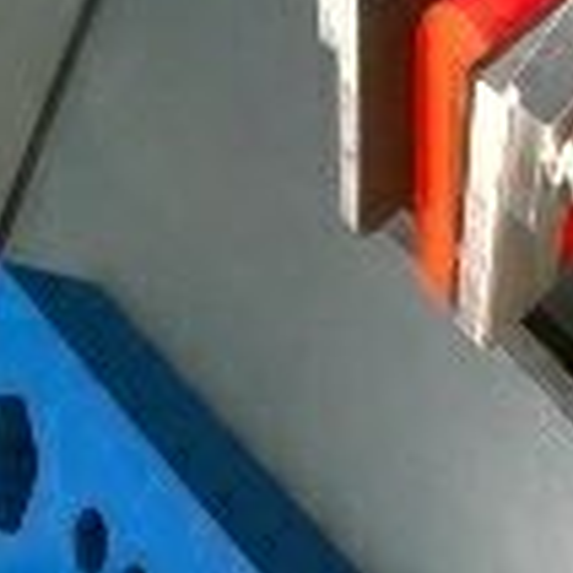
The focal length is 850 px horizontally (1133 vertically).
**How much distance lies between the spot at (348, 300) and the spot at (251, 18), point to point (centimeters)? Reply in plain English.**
10.0 centimeters or so.

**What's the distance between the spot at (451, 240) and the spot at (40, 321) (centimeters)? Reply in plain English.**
They're about 22.4 centimeters apart.

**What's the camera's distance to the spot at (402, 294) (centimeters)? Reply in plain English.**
It's roughly 29.4 centimeters from the lens.

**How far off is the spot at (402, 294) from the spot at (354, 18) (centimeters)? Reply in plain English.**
16.8 centimeters

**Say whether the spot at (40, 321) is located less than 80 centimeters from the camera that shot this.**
Yes.

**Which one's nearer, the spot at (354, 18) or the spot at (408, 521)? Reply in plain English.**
The spot at (354, 18) is nearer the lens.

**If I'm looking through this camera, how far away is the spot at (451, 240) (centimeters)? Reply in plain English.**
That's 14.2 centimeters.

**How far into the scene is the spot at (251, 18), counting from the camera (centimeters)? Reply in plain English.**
Approximately 35.0 centimeters.

